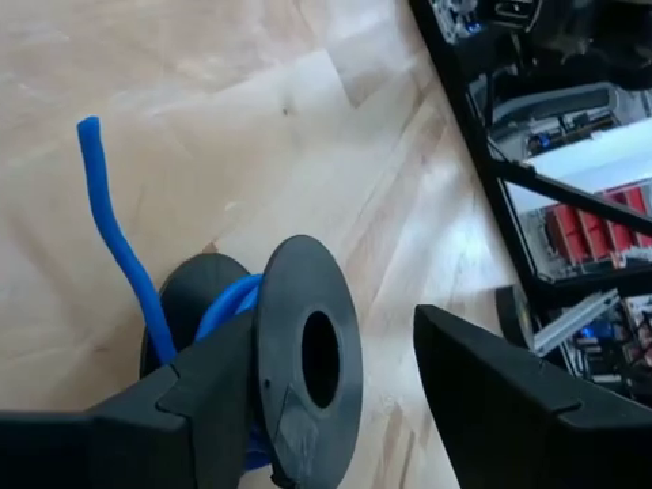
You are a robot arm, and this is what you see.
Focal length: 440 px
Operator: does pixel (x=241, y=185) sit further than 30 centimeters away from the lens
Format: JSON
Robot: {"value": false}
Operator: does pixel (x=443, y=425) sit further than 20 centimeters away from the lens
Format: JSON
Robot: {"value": false}
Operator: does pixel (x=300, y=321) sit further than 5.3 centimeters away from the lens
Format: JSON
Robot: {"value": true}
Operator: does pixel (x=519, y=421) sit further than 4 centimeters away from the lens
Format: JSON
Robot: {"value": true}
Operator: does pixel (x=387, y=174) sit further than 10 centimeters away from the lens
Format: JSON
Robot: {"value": true}
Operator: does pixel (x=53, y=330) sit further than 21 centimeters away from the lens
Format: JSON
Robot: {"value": false}
